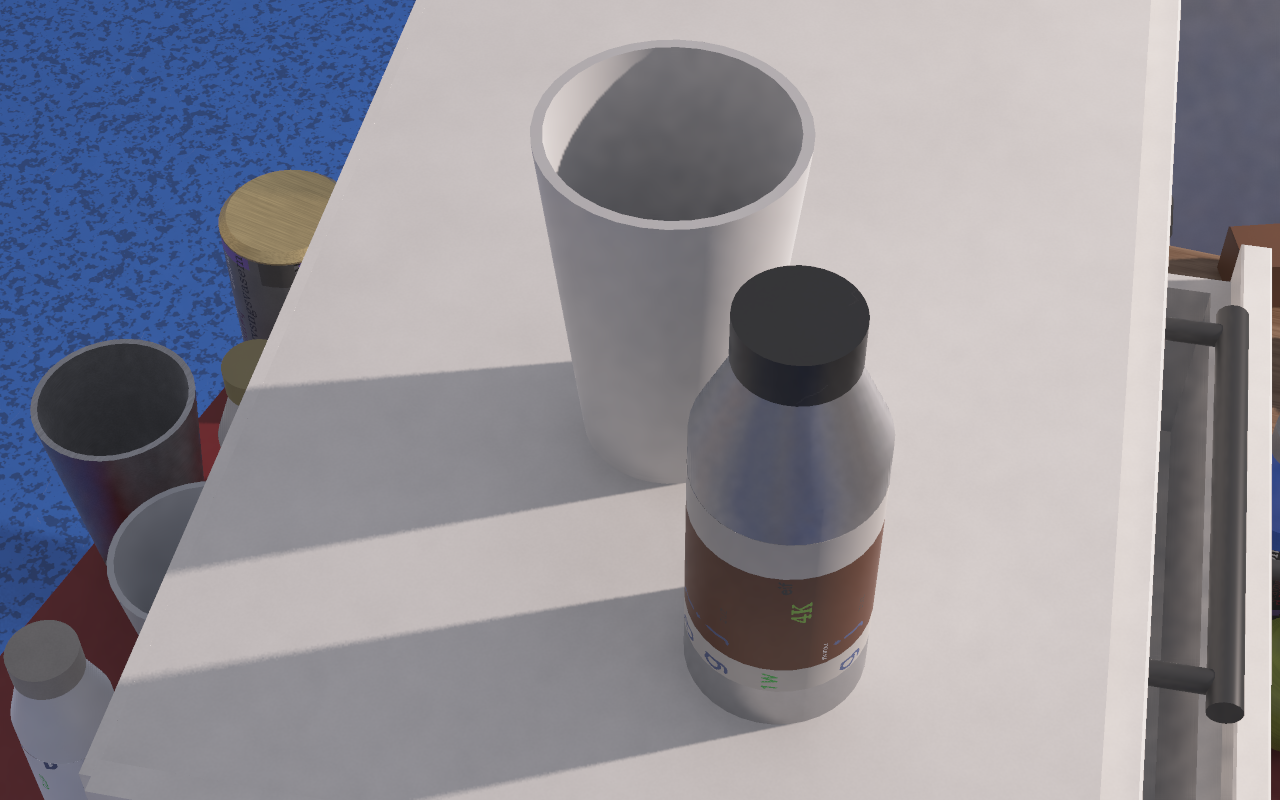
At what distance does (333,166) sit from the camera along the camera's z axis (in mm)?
2474

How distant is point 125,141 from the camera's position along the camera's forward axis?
8.220ft

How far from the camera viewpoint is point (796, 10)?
715 millimetres

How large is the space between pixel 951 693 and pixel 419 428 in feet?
0.551

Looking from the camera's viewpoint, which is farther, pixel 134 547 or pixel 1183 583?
pixel 134 547

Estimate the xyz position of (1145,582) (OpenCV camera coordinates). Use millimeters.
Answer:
(138, 50, 568)

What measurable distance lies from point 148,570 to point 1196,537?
459mm

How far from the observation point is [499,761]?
51.9 cm

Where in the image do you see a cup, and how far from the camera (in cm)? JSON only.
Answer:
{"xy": [116, 419], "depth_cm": 99.8}

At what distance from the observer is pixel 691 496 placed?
0.483 metres

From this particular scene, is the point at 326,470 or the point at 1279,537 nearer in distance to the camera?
the point at 326,470

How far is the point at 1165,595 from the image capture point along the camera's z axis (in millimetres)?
837

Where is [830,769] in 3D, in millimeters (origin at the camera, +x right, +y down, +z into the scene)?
(47, 92, 517)

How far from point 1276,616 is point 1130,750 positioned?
1.522 ft

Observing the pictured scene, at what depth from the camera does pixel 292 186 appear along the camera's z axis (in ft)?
3.350

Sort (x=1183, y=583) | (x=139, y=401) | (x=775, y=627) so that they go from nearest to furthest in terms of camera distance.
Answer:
(x=775, y=627) → (x=1183, y=583) → (x=139, y=401)

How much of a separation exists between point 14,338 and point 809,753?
1.923m

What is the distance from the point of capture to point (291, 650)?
54.1cm
